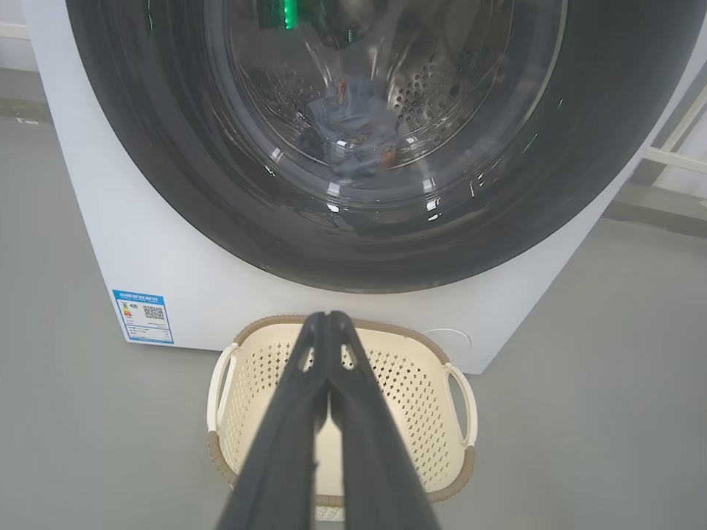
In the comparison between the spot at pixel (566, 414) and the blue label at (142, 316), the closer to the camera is the blue label at (142, 316).
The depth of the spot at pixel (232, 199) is 33 cm.
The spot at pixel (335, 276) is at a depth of 39 cm.
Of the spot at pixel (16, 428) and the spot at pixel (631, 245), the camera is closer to the spot at pixel (16, 428).
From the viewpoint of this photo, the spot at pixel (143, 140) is 29 cm away.
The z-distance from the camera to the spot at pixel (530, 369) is 64 cm.
